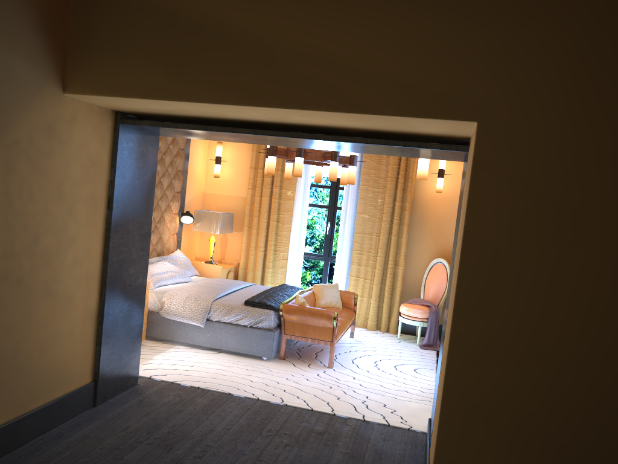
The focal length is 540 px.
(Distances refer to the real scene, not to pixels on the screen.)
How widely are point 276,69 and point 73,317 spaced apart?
2.18 metres

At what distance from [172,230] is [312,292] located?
6.98 ft

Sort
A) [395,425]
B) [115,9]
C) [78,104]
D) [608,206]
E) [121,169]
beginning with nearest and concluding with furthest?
[608,206]
[115,9]
[78,104]
[121,169]
[395,425]

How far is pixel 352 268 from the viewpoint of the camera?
303 inches

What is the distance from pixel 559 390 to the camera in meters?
2.74

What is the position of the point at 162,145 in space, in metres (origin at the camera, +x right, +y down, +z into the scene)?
(-1.85, -1.23, 6.74)

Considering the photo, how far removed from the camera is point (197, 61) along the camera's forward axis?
10.2ft

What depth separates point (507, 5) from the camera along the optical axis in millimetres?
2719

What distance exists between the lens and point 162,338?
19.1 ft

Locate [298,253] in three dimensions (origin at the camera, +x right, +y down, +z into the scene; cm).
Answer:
(-16, 15, 792)

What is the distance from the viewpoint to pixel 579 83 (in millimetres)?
2656

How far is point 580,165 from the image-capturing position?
2.67m

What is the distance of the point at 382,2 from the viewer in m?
2.86

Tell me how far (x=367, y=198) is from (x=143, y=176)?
155 inches

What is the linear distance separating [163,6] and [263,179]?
188 inches

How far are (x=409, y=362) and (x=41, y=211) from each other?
169 inches

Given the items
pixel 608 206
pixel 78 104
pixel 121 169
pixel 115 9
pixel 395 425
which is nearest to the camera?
pixel 608 206

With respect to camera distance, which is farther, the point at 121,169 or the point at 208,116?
the point at 121,169

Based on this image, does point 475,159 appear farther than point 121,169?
No

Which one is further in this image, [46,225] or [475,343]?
[46,225]

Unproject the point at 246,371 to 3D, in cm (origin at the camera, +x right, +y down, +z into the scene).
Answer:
(-61, 124, 519)

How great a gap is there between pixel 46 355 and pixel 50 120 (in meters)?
1.49

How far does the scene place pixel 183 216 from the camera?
7528 mm
